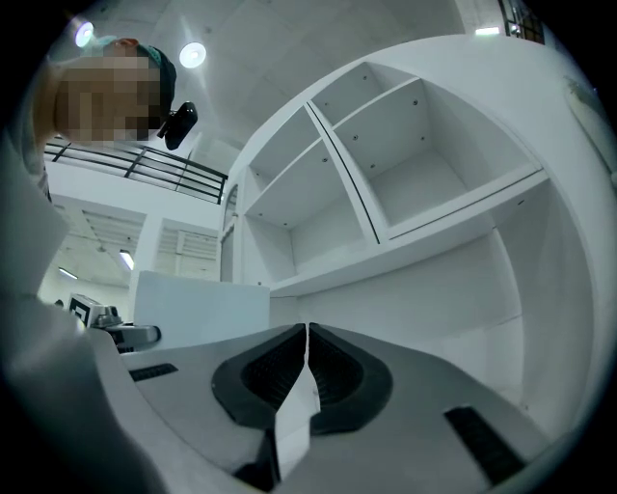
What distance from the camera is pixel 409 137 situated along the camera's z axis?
312mm

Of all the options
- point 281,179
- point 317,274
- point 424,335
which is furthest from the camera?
point 281,179

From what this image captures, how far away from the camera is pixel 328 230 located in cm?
55.7

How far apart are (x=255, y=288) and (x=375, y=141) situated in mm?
471

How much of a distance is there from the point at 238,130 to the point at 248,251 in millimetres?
3614

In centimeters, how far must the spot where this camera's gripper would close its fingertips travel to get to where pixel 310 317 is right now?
47.5

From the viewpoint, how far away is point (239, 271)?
0.45 m

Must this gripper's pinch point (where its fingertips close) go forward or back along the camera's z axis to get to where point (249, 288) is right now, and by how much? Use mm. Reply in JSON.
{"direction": "forward", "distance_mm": 142}

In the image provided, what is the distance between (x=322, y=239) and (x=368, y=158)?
0.33 metres

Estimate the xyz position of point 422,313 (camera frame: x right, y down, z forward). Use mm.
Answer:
(301, 168, 312)

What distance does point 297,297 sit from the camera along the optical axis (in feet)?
1.92

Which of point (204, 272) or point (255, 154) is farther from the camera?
point (204, 272)

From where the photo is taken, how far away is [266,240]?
1.877ft

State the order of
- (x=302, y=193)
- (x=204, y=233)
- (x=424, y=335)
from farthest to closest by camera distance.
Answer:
(x=204, y=233), (x=302, y=193), (x=424, y=335)

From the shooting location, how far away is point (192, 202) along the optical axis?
62.77 inches

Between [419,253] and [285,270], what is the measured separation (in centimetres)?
47.3

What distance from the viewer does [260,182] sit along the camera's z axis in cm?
67.6

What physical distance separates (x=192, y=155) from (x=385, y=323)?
4.11 meters

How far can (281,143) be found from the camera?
1.873 feet

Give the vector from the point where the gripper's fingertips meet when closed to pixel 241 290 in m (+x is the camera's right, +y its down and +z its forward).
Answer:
(-0.113, 0.020, 0.133)

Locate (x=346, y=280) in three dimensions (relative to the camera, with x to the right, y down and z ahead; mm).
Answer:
(101, 83, 383)

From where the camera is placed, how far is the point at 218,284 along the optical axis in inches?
8.61

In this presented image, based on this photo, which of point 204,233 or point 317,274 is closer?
point 317,274

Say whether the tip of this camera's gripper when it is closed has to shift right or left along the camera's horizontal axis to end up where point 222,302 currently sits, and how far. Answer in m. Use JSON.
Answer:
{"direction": "left", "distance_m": 0.141}

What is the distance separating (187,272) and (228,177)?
2412mm

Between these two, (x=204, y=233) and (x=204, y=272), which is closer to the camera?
(x=204, y=233)

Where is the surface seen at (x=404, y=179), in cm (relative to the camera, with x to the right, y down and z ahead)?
(30.4, -22.3, 39.1)
